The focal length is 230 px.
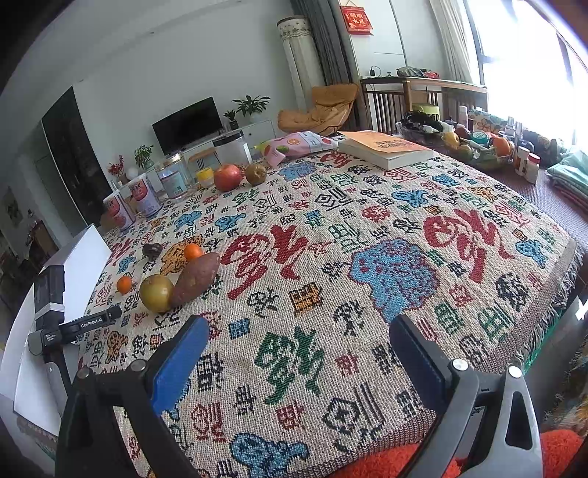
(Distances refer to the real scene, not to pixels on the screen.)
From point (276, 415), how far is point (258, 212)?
1.043 ft

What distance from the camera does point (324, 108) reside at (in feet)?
6.623

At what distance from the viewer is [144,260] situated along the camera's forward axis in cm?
37.3

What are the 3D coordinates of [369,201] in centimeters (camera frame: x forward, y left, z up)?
(33.4, -11.2, 8.0)

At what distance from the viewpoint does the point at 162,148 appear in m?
2.376

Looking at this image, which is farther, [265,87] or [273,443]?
[265,87]

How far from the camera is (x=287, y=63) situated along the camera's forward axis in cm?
219.8

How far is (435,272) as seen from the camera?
0.678 ft

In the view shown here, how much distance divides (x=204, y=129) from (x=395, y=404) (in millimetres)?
3138

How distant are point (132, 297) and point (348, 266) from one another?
33.7 cm

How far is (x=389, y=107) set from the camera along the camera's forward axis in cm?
166.8

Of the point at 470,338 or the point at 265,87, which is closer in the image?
the point at 470,338

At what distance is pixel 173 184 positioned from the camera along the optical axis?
0.524 meters

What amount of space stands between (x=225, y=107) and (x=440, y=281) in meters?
3.073

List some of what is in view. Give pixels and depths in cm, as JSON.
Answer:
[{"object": "sweet potato", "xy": [195, 278], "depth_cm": 25.2}, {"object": "book", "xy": [386, 149], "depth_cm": 41.0}]

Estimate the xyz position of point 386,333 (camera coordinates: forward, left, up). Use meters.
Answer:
(0.177, -0.077, -0.070)

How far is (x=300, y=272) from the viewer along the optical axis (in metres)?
0.256

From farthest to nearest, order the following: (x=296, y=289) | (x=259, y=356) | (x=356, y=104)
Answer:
(x=356, y=104) → (x=296, y=289) → (x=259, y=356)
